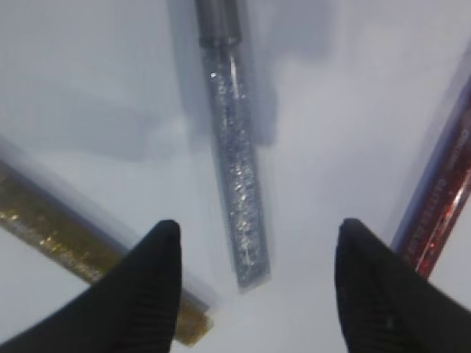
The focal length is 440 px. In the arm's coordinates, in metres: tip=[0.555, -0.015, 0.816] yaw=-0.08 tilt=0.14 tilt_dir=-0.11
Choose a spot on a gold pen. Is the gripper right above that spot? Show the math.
Gold pen: at (43, 219)
Spot straight below the gripper: (241, 178)
Offset right in the picture: about -0.067 m
Offset up in the picture: about -0.008 m
Picture right, in the arm's axes = (cos(yaw), sin(yaw)) = (cos(-0.08), sin(-0.08)) = (0.997, -0.080)
Picture up, in the arm's axes = (-sin(yaw), cos(yaw)) = (0.080, 0.997)
Move = offset right * picture right + offset up * picture up = -0.067 * (0.997, -0.080) + (-0.008) * (0.080, 0.997) = (-0.067, -0.003) m
Goal = tip + move = (0.555, -0.015) + (-0.067, -0.003) = (0.488, -0.018) m
Length of the move = sqrt((-0.067)^2 + (-0.003)^2) = 0.067 m
Lined up (within 0.02 m)? 0.067 >= 0.02, so no
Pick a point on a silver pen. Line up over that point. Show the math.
Silver pen: at (233, 139)
Spot straight below the gripper: (241, 178)
Offset right in the picture: about -0.002 m
Offset up in the picture: about 0.015 m
Picture right, in the arm's axes = (cos(yaw), sin(yaw)) = (cos(-0.08), sin(-0.08)) = (0.997, -0.080)
Picture up, in the arm's axes = (-sin(yaw), cos(yaw)) = (0.080, 0.997)
Move = offset right * picture right + offset up * picture up = -0.002 * (0.997, -0.080) + 0.015 * (0.080, 0.997) = (-0.001, 0.015) m
Goal = tip + move = (0.555, -0.015) + (-0.001, 0.015) = (0.554, 0.000) m
Length of the move = sqrt((-0.001)^2 + 0.015^2) = 0.015 m
Lined up already (within 0.02 m)? 0.015 < 0.02, so yes
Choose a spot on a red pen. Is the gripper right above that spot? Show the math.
Red pen: at (467, 156)
Spot straight below the gripper: (241, 178)
Offset right in the picture: about 0.088 m
Offset up in the picture: about 0.004 m
Picture right, in the arm's axes = (cos(yaw), sin(yaw)) = (cos(-0.08), sin(-0.08)) = (0.997, -0.080)
Picture up, in the arm's axes = (-sin(yaw), cos(yaw)) = (0.080, 0.997)
Move = offset right * picture right + offset up * picture up = 0.088 * (0.997, -0.080) + 0.004 * (0.080, 0.997) = (0.088, -0.003) m
Goal = tip + move = (0.555, -0.015) + (0.088, -0.003) = (0.643, -0.018) m
Length of the move = sqrt(0.088^2 + (-0.003)^2) = 0.088 m
Lined up (within 0.02 m)? 0.088 >= 0.02, so no
